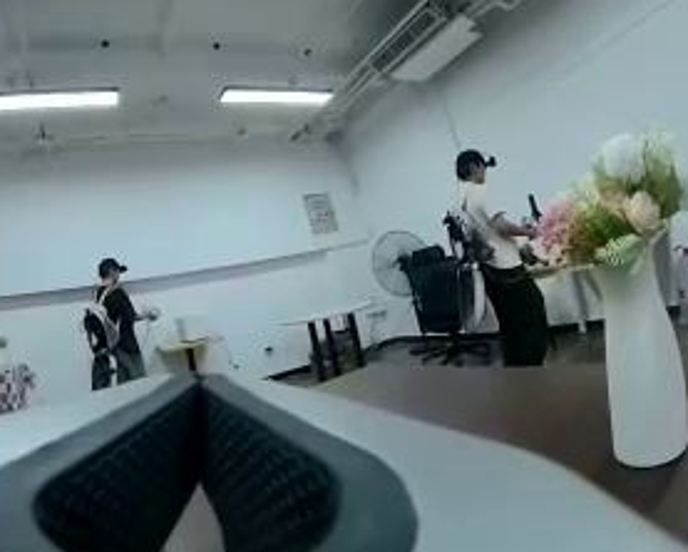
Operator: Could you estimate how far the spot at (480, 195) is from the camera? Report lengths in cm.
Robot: 247 cm
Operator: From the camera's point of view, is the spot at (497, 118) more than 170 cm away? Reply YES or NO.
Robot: YES
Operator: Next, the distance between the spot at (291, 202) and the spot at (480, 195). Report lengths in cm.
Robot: 253 cm
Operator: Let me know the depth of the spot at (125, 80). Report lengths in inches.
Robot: 103 in
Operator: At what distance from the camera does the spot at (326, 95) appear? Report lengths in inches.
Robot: 129 in
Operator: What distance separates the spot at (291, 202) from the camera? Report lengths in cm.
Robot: 448 cm
